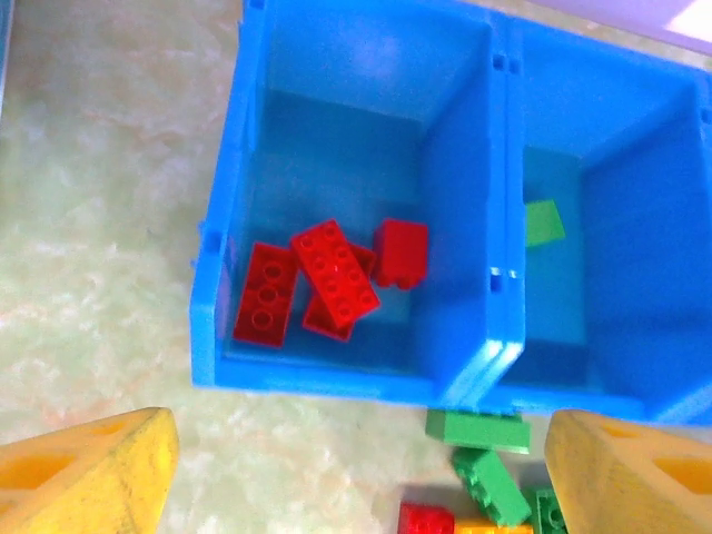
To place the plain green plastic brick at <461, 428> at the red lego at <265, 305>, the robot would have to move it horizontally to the left in the image.
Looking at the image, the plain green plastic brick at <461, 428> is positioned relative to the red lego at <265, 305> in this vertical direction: down.
